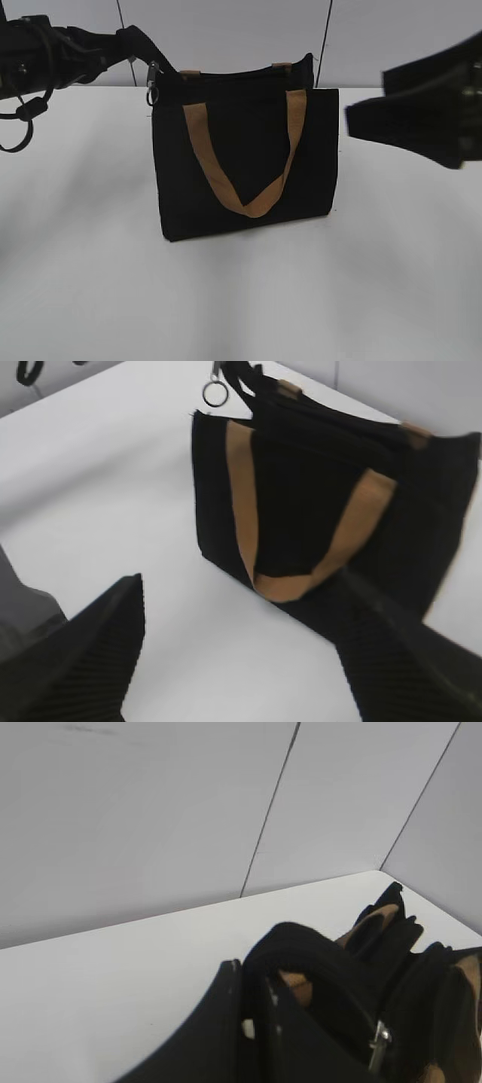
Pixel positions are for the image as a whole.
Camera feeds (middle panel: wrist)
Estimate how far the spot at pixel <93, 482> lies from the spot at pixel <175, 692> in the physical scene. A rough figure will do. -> About 34 cm
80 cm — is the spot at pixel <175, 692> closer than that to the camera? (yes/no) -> Yes
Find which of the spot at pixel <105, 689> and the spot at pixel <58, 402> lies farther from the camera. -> The spot at pixel <58, 402>
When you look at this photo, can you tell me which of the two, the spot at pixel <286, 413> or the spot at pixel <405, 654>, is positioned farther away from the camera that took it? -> The spot at pixel <286, 413>
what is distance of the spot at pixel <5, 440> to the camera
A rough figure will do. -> About 66 cm
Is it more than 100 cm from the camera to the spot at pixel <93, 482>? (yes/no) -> No
